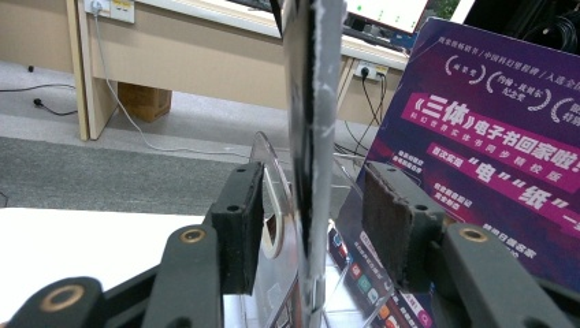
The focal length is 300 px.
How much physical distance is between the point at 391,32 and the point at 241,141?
1114 mm

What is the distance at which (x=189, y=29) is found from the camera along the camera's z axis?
1236 millimetres

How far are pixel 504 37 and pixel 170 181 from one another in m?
1.342

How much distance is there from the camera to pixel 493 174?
0.202 meters

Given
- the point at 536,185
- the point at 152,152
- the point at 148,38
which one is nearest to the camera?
the point at 536,185

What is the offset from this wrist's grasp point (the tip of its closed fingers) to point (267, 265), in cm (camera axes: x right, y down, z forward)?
(-2.5, 6.4, 9.6)

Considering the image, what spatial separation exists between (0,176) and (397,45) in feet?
6.490

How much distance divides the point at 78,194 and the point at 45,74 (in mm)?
1133

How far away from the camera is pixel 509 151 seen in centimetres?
19.4

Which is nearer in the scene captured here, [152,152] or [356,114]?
[152,152]

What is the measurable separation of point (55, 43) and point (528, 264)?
1548 mm

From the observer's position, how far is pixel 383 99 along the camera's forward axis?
1.599 meters

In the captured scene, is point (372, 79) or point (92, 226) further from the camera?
point (372, 79)

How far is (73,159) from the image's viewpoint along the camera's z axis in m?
1.267

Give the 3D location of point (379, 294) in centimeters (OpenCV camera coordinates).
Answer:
(6.4, 9.4, 21.2)

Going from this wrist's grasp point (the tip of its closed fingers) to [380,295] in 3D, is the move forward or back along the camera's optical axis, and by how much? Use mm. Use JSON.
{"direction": "forward", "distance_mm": 97}

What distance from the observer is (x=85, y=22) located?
113.4 cm

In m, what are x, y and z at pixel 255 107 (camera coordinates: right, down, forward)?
(-0.265, -0.436, 2.275)

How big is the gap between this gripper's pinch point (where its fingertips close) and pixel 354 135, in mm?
2252

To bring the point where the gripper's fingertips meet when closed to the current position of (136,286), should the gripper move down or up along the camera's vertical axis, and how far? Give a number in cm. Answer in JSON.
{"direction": "down", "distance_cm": 1.9}

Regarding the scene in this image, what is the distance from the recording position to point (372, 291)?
8.57 inches

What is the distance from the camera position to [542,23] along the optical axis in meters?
1.060

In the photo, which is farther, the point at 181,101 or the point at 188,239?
the point at 181,101

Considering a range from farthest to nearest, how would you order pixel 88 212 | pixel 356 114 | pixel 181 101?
pixel 181 101 > pixel 356 114 > pixel 88 212

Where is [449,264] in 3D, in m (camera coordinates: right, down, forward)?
(0.034, 0.022, 0.064)

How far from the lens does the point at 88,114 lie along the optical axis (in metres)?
1.342

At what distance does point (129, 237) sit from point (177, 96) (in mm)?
1932
